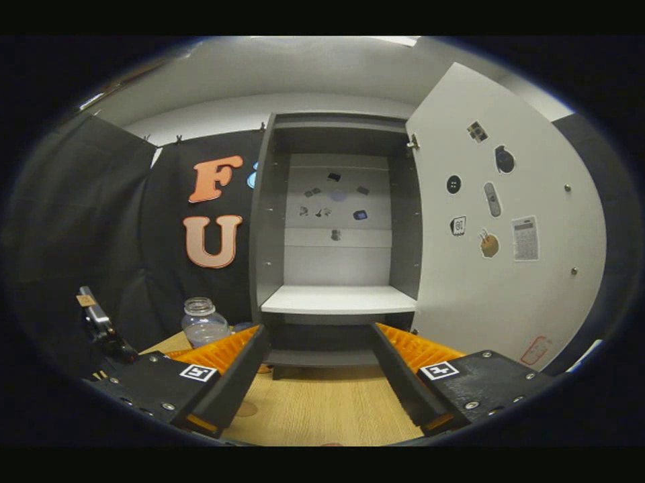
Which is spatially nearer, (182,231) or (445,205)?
(445,205)

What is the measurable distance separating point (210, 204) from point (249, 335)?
0.978 metres

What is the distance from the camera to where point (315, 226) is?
28.99 inches

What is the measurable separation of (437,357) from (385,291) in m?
0.557

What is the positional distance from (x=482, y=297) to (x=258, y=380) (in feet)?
2.065

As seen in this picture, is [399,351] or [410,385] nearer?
[410,385]

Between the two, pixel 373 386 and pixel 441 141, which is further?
pixel 373 386

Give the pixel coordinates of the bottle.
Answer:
(203, 320)

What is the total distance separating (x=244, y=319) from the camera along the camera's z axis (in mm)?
914

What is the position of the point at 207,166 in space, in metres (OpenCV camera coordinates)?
(-0.611, -0.479, 0.892)

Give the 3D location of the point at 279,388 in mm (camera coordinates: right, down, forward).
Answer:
(-119, 470, 413)

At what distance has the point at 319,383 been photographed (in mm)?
445

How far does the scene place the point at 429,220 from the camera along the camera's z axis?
389 mm

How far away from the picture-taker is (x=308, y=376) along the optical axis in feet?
1.579

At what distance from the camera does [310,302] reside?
0.500 metres

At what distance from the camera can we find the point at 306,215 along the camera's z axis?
0.738 metres

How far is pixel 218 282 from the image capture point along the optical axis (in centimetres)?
91.4

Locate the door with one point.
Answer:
(511, 241)

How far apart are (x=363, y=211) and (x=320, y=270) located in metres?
0.293
